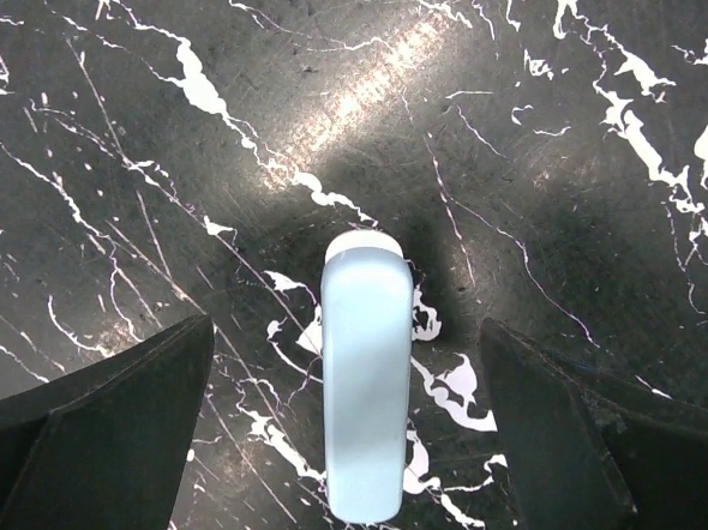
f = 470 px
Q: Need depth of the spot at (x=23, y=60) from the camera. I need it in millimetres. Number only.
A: 171
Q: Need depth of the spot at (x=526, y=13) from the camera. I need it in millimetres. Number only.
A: 169
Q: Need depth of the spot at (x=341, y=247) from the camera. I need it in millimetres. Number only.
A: 168
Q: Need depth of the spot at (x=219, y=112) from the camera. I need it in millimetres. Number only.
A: 175
